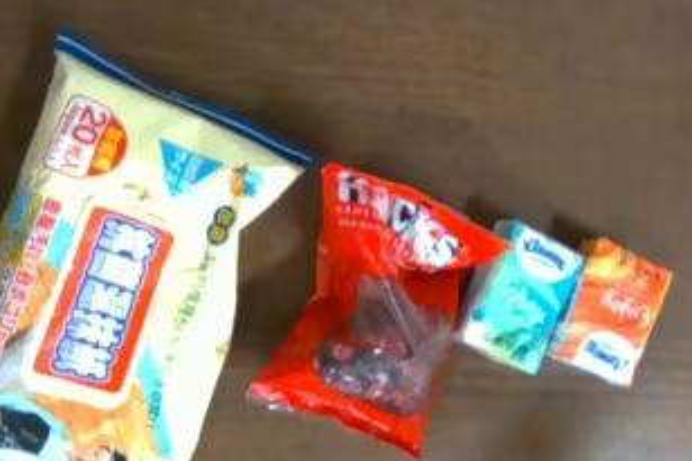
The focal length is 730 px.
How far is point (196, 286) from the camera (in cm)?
36.7
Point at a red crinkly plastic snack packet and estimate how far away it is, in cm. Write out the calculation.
Position in the image: (351, 372)
Endpoints: (342, 424), (420, 194)
Size in the image = √((420 - 342)² + (424 - 194)²) = 243 px
Real size ≈ 12.4 cm
Depth = focal length · real size / size in the image = 730 · 12.4 / 243 = 37.3 cm
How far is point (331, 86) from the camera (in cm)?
41.6
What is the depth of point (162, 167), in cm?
35.7
